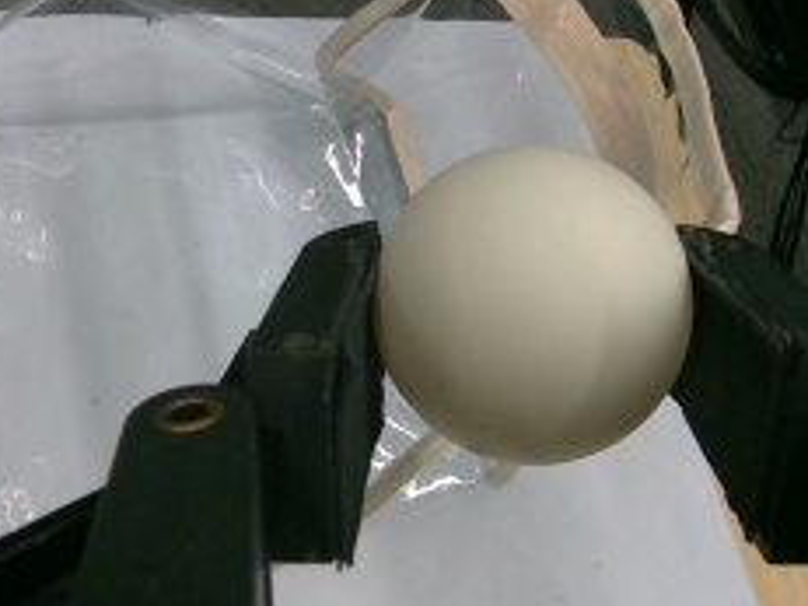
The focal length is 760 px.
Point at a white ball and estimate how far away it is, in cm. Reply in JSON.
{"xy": [533, 281], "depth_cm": 8.5}
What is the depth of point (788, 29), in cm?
152.2
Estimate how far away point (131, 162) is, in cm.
35.7
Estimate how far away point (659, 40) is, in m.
0.271
